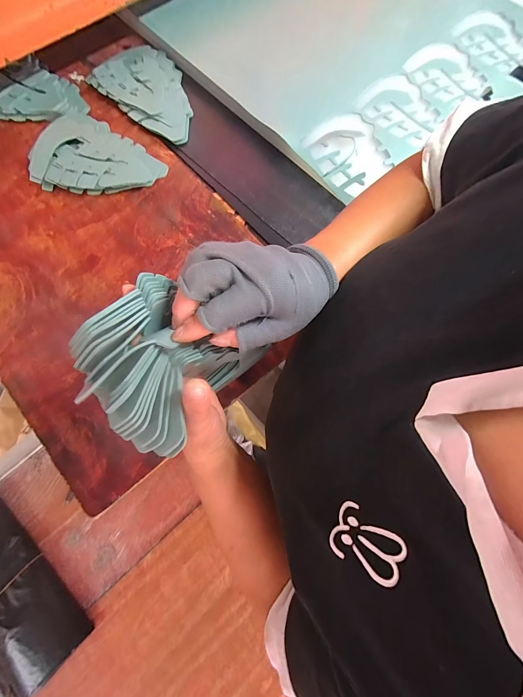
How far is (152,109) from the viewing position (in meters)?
0.527

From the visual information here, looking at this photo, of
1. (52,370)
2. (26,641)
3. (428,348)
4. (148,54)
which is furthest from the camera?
(148,54)

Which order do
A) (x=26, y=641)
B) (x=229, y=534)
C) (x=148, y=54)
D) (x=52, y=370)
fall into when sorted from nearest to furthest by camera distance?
1. (x=229, y=534)
2. (x=52, y=370)
3. (x=26, y=641)
4. (x=148, y=54)

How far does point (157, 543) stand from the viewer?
1.793 feet

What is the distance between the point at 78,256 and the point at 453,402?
522 millimetres

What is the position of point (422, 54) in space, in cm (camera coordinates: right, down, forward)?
(28.8, -52.7, 54.9)

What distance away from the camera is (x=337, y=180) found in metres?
0.479

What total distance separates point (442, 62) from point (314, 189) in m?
0.352

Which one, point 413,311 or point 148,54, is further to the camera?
point 148,54

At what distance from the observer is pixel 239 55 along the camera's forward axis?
25.88 inches

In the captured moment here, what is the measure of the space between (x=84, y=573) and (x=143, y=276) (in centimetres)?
58.8

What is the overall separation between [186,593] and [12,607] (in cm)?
27.3

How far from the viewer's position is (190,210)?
49.8 centimetres

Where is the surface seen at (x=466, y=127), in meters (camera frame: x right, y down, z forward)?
(0.168, -0.181, 0.251)

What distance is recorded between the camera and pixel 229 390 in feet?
1.365

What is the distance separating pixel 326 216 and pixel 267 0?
51.8 cm

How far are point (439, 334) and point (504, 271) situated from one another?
4.5 cm

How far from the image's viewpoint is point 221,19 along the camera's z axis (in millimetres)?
605

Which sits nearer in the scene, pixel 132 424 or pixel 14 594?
pixel 132 424

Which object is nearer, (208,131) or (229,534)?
(229,534)

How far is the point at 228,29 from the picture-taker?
2.037 feet

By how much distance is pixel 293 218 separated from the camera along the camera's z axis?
480 mm

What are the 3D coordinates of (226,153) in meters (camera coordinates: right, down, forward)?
(-0.060, -0.335, 0.525)
